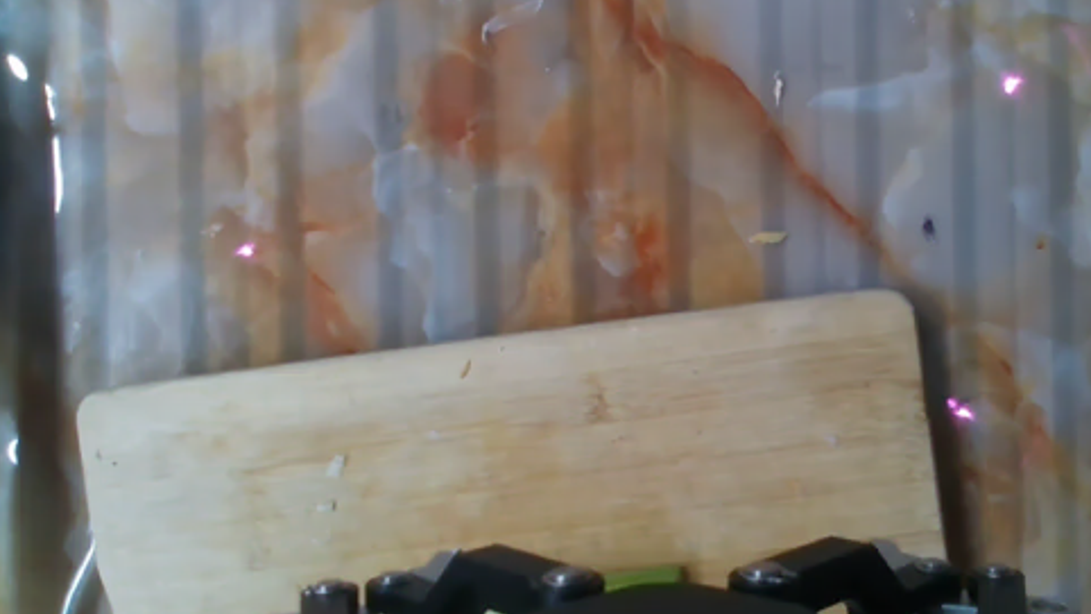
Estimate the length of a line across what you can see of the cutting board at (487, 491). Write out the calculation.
Actual size ≈ 32.6 cm
Edge pixels: (98, 546), (930, 429)
Apparent size = √((930 − 98)² + (546 − 429)²) = 840 px
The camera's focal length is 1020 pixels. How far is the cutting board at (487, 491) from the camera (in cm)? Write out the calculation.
Depth = focal length × actual size ÷ apparent size = 1020 × 32.6 ÷ 840 = 39.6 cm
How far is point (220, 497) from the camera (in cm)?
39.8
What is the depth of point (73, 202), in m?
0.415
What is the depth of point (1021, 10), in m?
0.422
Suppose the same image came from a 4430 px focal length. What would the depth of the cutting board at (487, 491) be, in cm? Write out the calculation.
Depth = focal length × actual size ÷ apparent size = 4430 × 32.6 ÷ 840 = 171.9 cm
